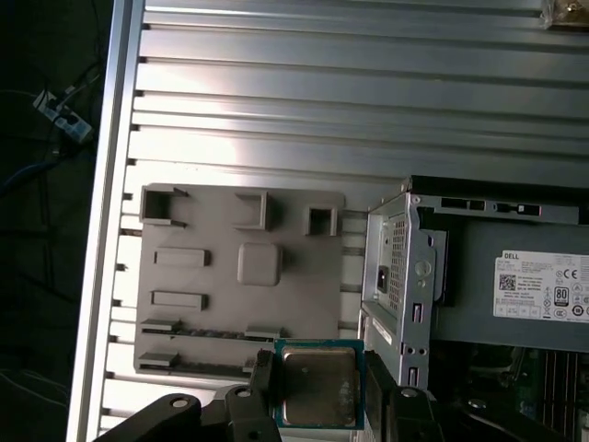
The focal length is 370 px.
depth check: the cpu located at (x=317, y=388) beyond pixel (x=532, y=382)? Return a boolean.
false
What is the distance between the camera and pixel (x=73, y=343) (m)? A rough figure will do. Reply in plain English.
Relative to the camera, pixel (x=73, y=343) sits at a depth of 1.25 m.
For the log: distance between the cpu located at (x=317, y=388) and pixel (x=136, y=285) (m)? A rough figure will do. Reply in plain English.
Taking depth into account, the cpu located at (x=317, y=388) and pixel (x=136, y=285) are 0.32 m apart.
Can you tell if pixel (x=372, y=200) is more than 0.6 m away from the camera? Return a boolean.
false
